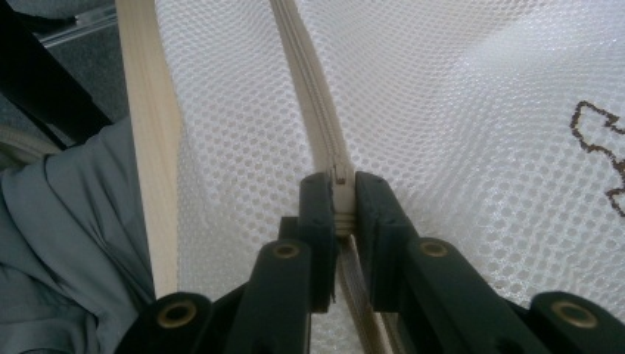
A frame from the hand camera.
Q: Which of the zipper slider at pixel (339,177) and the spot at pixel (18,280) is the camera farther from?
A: the spot at pixel (18,280)
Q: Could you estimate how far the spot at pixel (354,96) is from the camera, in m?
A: about 0.136 meters
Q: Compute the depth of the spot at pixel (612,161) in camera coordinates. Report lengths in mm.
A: about 99 millimeters
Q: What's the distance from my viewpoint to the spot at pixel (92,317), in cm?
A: about 22.1 centimeters
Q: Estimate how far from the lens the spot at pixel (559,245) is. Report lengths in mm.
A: about 99 millimeters
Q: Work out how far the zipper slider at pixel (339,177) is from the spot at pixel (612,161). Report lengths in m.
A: about 0.085 meters
